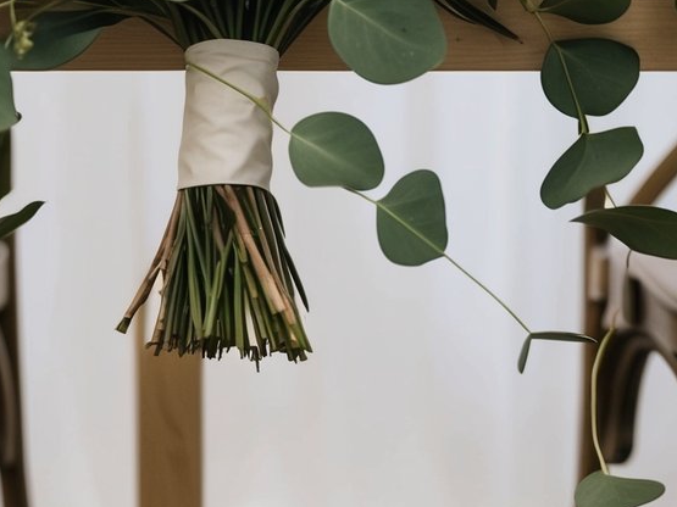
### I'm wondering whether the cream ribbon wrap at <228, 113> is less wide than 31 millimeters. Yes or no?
No

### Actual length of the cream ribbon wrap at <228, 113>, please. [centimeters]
around 8.6 centimeters

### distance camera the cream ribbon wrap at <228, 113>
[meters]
Its depth is about 1.516 meters.

